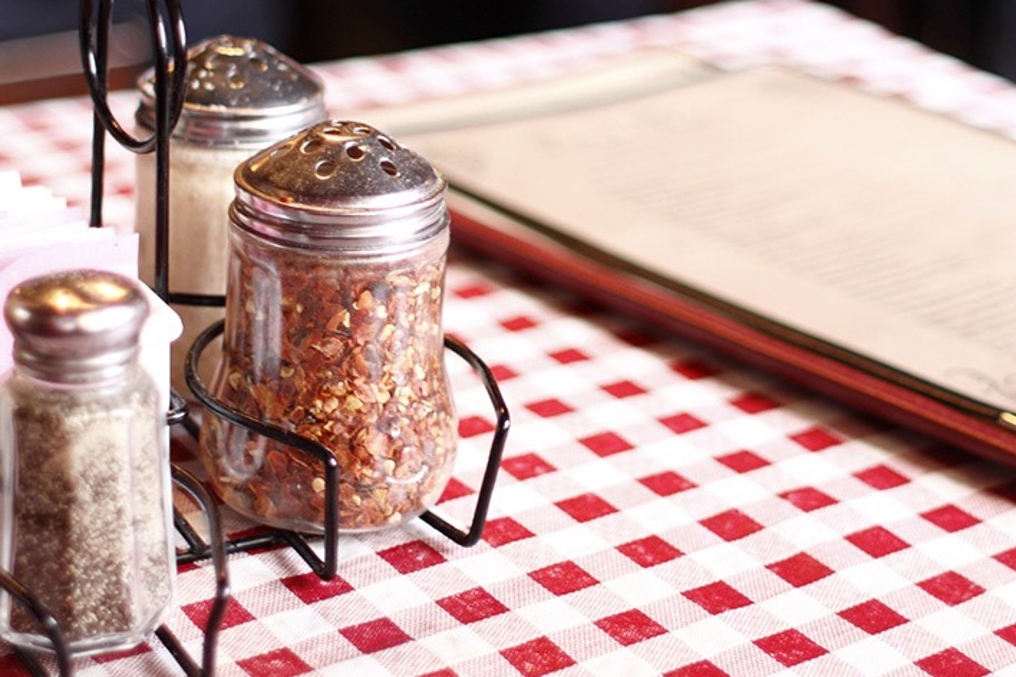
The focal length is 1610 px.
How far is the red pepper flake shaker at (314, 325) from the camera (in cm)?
63.3
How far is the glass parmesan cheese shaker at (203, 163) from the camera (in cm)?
72.9
